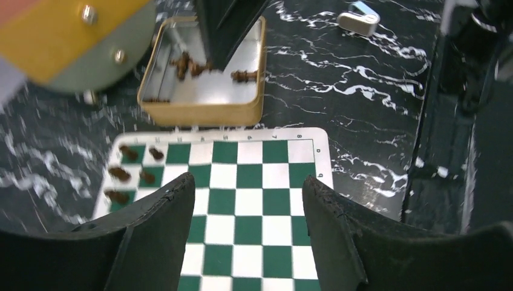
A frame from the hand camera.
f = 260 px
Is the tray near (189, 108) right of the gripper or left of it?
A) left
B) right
A
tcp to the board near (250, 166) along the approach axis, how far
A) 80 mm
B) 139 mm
B
